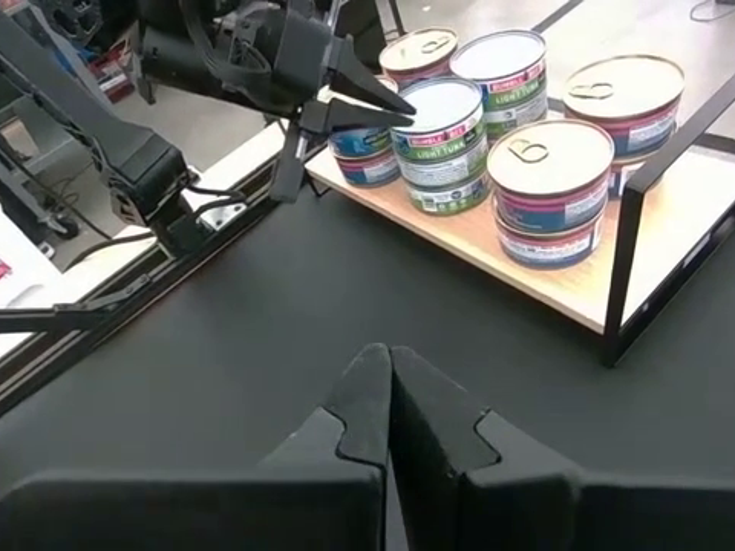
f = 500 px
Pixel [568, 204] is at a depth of 348 mm.
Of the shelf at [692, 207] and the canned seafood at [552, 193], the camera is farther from the shelf.
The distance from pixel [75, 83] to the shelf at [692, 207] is 587 mm.
